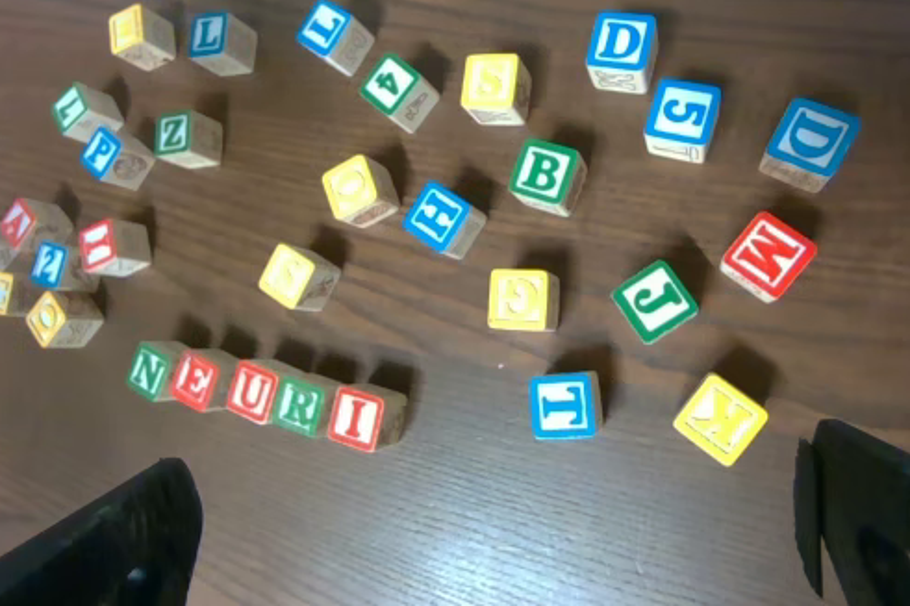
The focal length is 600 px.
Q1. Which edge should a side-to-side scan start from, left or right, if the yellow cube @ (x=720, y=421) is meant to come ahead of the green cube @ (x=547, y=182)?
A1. right

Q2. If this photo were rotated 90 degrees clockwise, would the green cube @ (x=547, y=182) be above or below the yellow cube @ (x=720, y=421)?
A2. above

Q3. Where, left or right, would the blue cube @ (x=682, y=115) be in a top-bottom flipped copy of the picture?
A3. right

